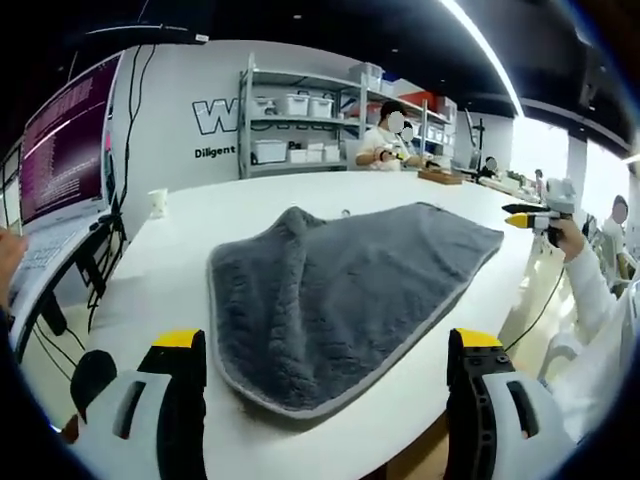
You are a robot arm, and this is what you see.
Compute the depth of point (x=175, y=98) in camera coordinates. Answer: approximately 1727 mm
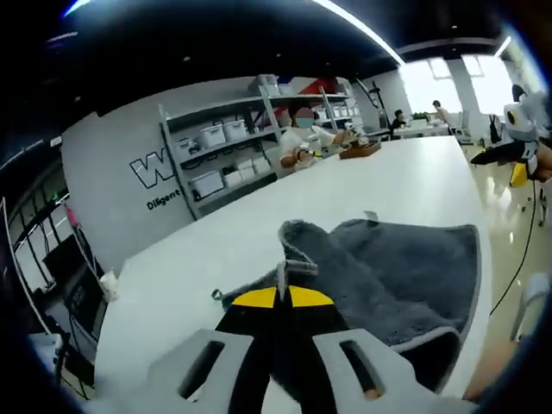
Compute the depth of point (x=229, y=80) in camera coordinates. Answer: approximately 2726 mm
